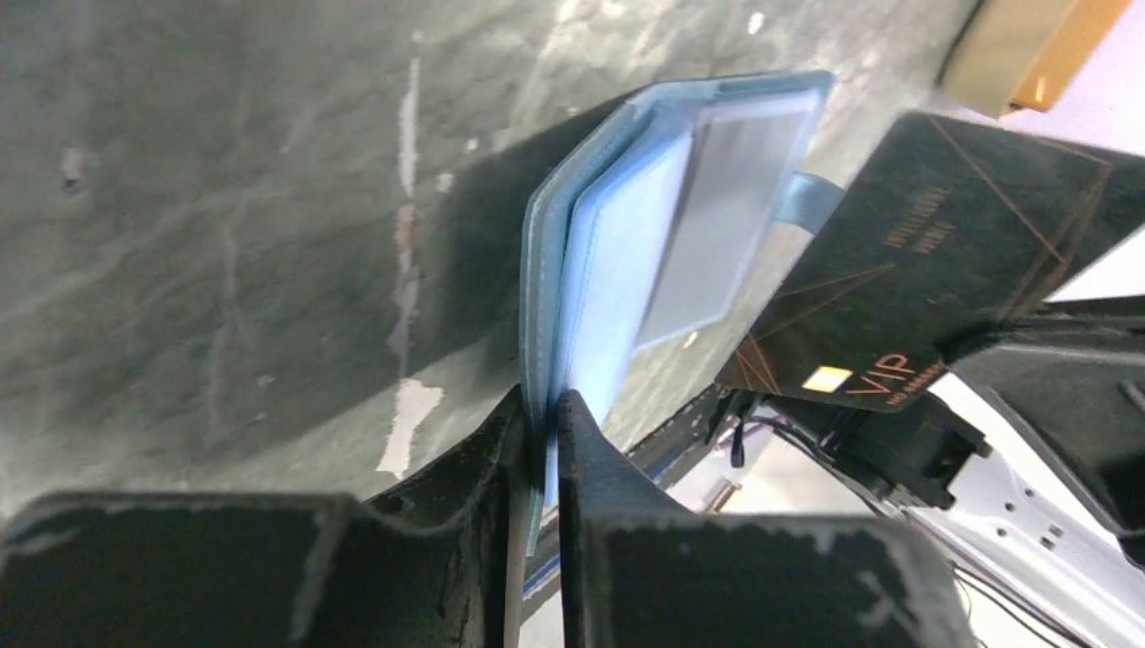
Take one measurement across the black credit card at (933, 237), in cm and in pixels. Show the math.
Physical size ≈ 8.7 cm
Opposite edges: (733, 386), (1063, 142)
Size in pixels = sqrt((1063 - 733)^2 + (386 - 142)^2) = 410 px
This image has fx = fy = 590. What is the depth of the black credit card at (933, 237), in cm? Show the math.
Distance = focal length * physical size / size in pixels = 590 * 8.7 / 410 = 12.5 cm
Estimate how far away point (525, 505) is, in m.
0.119
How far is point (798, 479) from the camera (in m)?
1.064
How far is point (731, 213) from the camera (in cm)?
19.6
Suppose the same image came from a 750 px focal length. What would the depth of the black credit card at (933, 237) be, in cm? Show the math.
Distance = focal length * physical size / size in pixels = 750 * 8.7 / 410 = 15.9 cm
